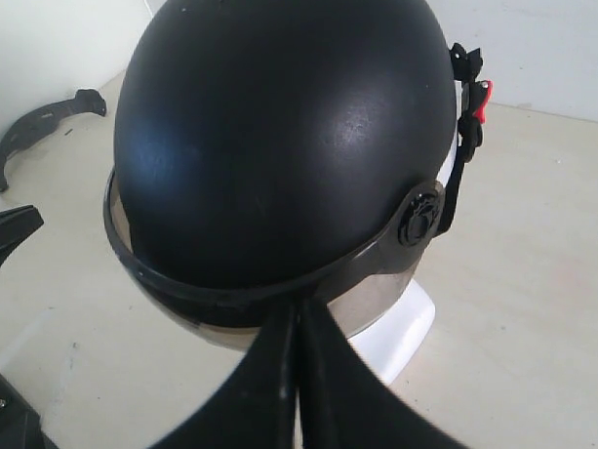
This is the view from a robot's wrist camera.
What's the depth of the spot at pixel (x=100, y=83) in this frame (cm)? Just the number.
114.0
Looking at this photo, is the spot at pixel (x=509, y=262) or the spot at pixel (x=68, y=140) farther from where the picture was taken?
spot at pixel (x=68, y=140)
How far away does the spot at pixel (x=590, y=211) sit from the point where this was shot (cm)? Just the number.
58.3
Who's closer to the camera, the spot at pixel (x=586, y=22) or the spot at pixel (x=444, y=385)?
spot at pixel (x=444, y=385)
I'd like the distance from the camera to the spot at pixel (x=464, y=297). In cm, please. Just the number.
54.6
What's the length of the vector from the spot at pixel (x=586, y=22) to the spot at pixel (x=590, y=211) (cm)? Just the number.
23.0
